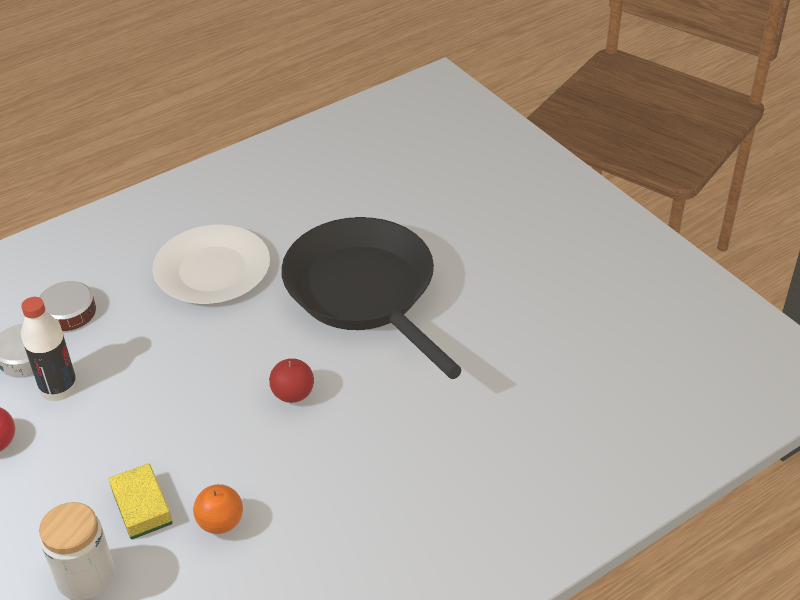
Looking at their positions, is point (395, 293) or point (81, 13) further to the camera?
point (81, 13)

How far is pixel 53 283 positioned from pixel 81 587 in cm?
61.2

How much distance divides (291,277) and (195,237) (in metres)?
0.20

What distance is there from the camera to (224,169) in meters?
2.18

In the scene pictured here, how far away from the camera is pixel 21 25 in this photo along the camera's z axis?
4025mm

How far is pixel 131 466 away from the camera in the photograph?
1711 millimetres

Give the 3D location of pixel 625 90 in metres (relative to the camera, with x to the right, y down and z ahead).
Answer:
(0.535, -0.497, 2.910)

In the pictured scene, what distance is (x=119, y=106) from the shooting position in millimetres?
3689

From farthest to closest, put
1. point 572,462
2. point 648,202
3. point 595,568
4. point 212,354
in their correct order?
1. point 648,202
2. point 212,354
3. point 572,462
4. point 595,568

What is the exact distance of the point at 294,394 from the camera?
1755 mm

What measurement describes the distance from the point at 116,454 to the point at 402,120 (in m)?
0.88

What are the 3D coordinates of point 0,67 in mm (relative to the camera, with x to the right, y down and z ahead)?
(-1254, -730, 3851)

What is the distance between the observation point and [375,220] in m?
2.01

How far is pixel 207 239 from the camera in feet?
6.68

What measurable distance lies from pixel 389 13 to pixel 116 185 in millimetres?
1159

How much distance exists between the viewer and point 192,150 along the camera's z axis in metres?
3.53

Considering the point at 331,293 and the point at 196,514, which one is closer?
the point at 196,514

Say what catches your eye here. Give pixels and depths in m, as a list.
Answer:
- pan [363,278]: 1.970 m
- sponge [140,501]: 1.629 m
